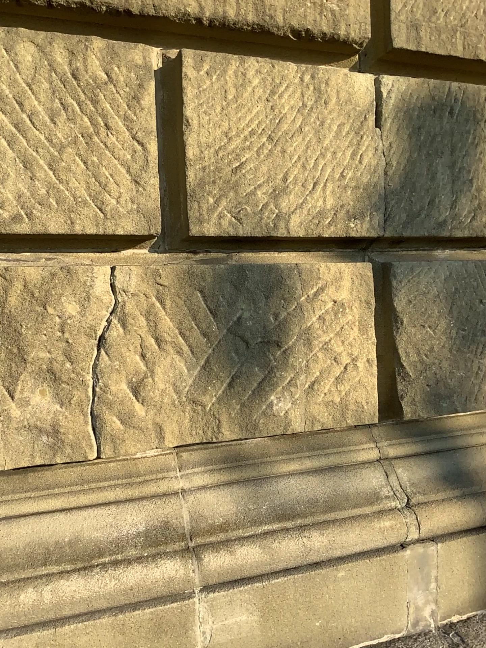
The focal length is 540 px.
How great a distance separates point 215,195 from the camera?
1309 millimetres

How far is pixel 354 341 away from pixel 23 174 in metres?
0.91

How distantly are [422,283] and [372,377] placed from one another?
0.31 meters

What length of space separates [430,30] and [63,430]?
145cm

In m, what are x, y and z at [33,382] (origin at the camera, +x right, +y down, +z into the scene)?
(-0.46, 0.14, 1.18)

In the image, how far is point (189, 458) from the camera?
1.39 meters

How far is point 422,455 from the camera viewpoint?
1.56 m

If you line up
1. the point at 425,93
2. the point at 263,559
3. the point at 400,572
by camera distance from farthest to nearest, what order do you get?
the point at 425,93 → the point at 400,572 → the point at 263,559

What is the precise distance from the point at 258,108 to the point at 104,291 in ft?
1.96

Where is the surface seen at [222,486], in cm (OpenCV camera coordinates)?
(-5, 43, 137)

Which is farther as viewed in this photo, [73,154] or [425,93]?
[425,93]

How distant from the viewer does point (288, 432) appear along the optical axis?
1.41m

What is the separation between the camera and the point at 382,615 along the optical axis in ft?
4.50

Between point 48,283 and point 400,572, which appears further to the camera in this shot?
point 400,572

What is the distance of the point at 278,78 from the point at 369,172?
34cm

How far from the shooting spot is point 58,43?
3.92 feet

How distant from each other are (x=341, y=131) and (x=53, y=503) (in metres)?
1.18

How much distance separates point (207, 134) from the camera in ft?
4.28

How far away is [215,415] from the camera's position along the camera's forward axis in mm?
1327

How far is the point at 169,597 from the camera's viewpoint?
120 cm

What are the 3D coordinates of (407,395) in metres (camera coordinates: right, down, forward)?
(0.47, 0.22, 1.51)

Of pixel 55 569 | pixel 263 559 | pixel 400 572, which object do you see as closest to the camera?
pixel 55 569

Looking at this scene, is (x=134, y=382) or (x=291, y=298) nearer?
(x=134, y=382)
